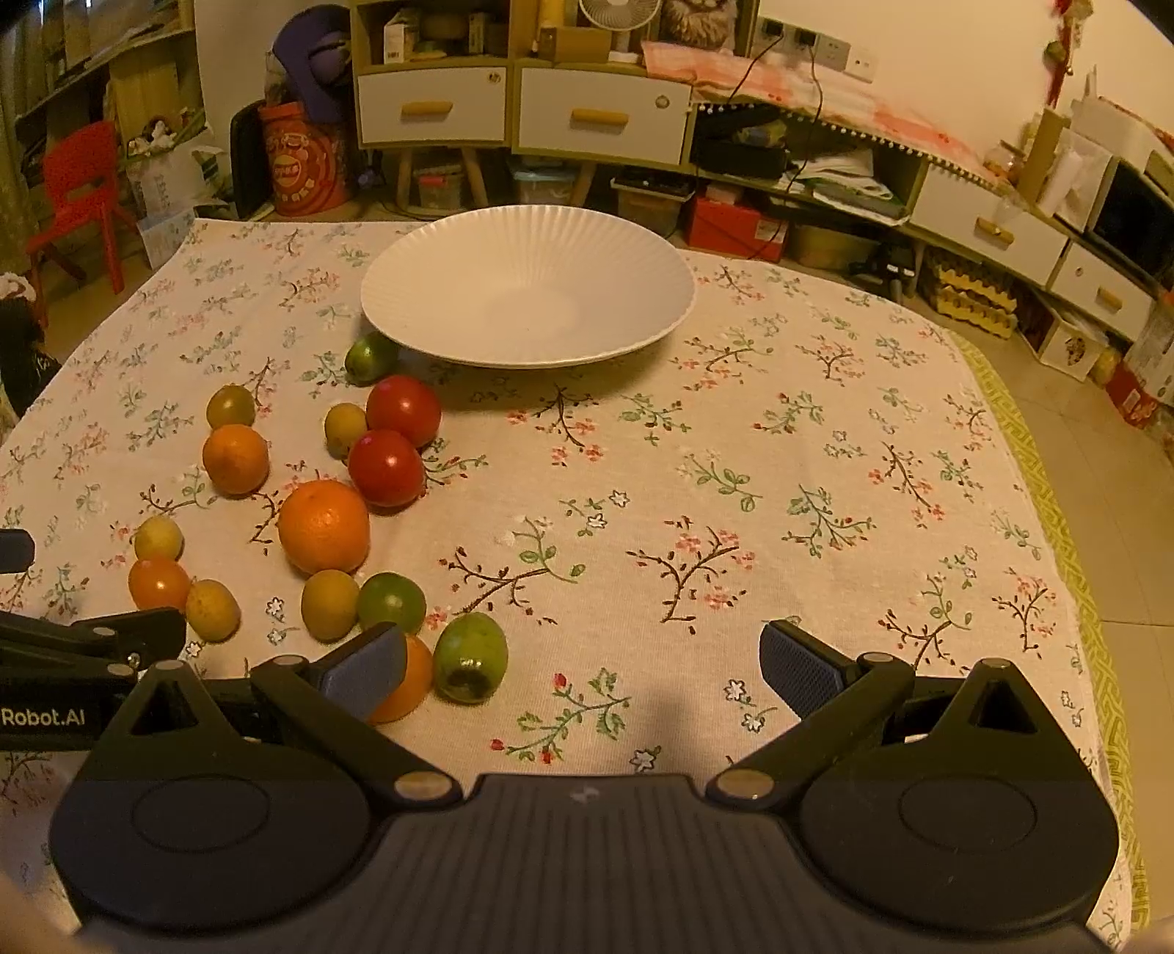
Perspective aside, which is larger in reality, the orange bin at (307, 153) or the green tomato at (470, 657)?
the orange bin

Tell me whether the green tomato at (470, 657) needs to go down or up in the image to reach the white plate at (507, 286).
up

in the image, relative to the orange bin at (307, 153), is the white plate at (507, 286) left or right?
right

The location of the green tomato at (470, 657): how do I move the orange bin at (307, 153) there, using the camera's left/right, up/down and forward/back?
right 68.0 cm, down 96.0 cm, back 90.1 cm

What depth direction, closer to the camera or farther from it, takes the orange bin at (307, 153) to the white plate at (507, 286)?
closer

